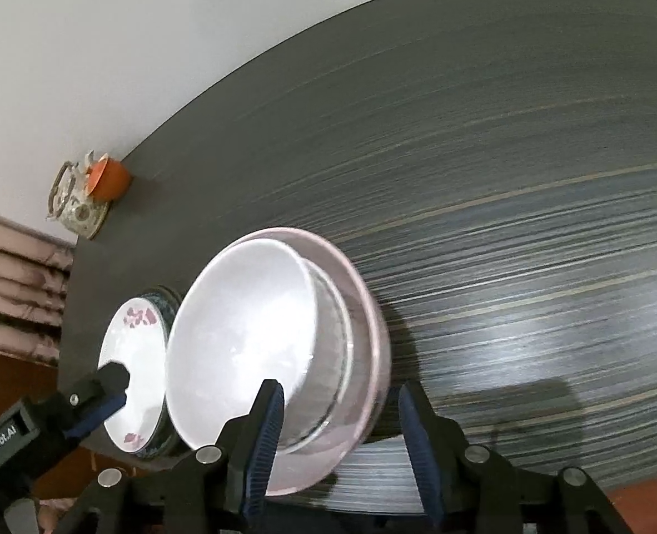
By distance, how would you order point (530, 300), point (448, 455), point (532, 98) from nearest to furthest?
1. point (448, 455)
2. point (530, 300)
3. point (532, 98)

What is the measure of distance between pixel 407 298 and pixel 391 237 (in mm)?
49

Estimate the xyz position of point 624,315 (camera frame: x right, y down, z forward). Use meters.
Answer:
(0.182, 0.025, 0.151)

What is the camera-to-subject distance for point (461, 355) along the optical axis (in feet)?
0.649

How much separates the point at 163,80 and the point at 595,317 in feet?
2.158

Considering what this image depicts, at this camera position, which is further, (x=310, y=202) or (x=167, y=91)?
(x=167, y=91)

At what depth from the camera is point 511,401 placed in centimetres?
17.4

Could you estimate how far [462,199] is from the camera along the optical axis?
0.759 ft

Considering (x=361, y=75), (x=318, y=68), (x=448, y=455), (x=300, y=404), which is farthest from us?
(x=318, y=68)

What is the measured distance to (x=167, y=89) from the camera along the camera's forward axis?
1.657ft

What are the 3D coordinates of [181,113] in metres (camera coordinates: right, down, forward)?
(-0.266, -0.283, 0.539)

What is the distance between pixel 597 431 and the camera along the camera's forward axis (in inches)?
5.48

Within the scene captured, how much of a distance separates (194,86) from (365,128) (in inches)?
15.35

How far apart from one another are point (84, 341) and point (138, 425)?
294 millimetres

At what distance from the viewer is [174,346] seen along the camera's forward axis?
18.9 cm

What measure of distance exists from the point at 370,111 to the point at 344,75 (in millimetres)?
78

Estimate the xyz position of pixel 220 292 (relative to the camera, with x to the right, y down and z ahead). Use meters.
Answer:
(-0.063, 0.014, 0.195)

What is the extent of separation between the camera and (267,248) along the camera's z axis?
0.570 ft

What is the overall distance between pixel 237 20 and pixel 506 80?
391 millimetres

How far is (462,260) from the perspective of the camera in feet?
0.717

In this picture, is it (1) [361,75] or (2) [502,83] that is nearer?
(2) [502,83]

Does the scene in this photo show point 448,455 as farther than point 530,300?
No

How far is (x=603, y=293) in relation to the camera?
0.534ft
